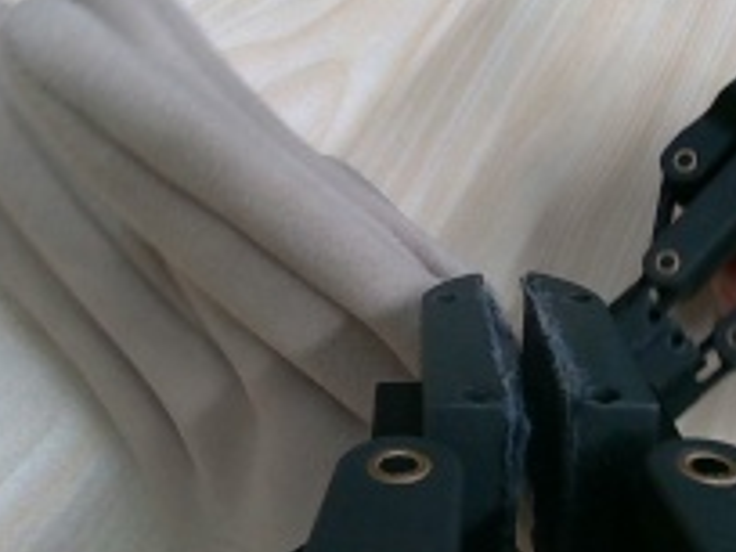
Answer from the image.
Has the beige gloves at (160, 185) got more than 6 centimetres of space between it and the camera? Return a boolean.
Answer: true
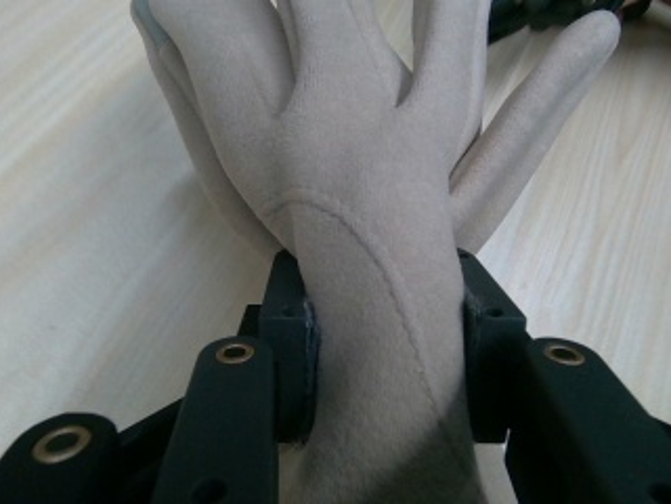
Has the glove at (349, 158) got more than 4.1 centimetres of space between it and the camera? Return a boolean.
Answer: true
